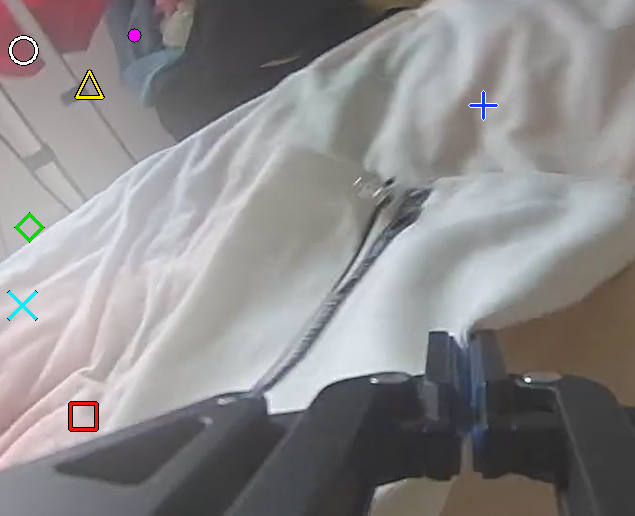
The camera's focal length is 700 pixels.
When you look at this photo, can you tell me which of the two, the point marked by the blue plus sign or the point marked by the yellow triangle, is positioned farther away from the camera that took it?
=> point marked by the yellow triangle
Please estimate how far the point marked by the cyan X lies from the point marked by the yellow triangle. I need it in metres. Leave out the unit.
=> 0.891
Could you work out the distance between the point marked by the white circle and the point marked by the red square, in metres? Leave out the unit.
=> 0.913
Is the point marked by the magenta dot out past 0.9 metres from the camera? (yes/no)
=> yes
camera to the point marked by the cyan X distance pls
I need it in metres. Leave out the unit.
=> 0.489
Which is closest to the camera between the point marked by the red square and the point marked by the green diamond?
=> point marked by the red square
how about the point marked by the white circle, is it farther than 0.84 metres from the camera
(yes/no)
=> yes
